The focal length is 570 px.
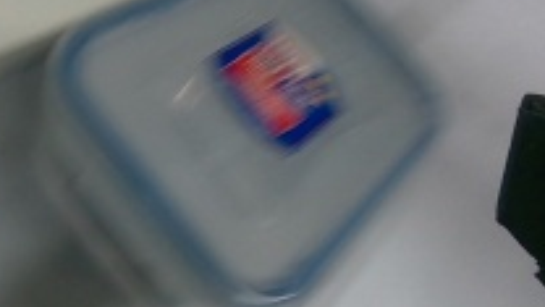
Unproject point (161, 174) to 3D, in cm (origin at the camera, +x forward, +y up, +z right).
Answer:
(13.9, -0.5, -2.8)

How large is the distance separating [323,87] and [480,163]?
145mm

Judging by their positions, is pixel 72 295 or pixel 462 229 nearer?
pixel 72 295

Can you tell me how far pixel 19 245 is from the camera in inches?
6.38

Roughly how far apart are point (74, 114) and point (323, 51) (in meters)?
0.089

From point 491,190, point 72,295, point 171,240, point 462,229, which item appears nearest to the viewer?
point 171,240

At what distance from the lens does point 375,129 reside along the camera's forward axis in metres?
0.187

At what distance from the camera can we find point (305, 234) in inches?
6.08

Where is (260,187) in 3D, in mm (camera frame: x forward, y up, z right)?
(153, -9, -4)

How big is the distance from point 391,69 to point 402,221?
0.242 feet

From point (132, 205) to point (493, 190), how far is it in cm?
20.9

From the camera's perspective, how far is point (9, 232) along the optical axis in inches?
6.38

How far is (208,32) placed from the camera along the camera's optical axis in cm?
16.7

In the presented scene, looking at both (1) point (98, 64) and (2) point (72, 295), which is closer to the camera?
(1) point (98, 64)

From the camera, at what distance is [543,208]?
90 mm

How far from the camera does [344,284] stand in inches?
8.69

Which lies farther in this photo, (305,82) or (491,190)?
(491,190)

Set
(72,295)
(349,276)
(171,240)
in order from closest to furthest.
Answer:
(171,240), (72,295), (349,276)

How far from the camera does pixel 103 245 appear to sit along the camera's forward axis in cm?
17.4

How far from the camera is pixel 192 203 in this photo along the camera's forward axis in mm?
140

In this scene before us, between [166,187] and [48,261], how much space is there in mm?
54

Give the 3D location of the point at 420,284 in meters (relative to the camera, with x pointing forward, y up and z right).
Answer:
(0.241, -0.051, 0.057)

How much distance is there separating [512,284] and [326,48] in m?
0.146
